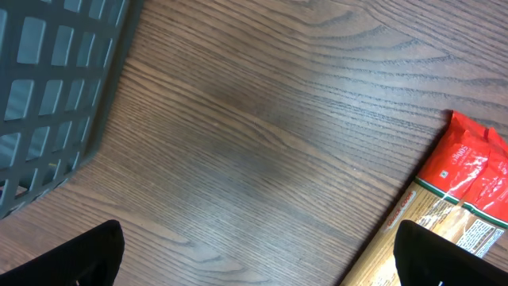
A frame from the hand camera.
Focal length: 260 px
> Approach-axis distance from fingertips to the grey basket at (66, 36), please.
4.2 in
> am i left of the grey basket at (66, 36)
no
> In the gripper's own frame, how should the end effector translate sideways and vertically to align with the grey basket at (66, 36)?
4.8 in to the left; 2.4 in up
